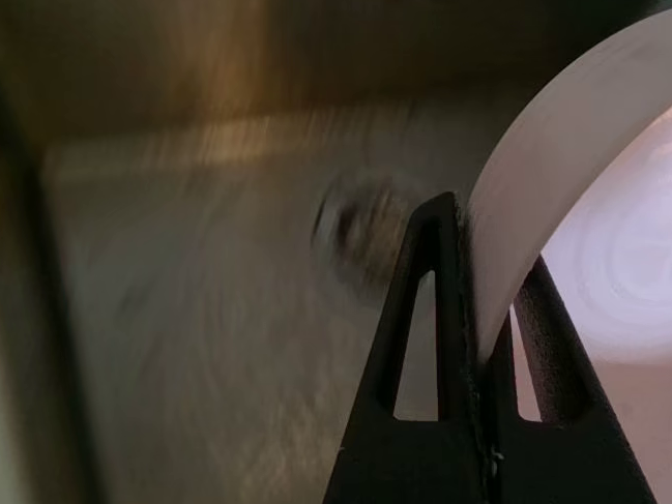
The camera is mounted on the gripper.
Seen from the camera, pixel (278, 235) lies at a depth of 528 mm.
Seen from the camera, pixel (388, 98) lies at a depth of 537 mm.
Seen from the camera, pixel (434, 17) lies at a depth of 454 mm.
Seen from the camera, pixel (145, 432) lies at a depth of 460 mm.
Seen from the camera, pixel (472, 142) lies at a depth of 594 mm.
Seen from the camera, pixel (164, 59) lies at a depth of 421 mm.
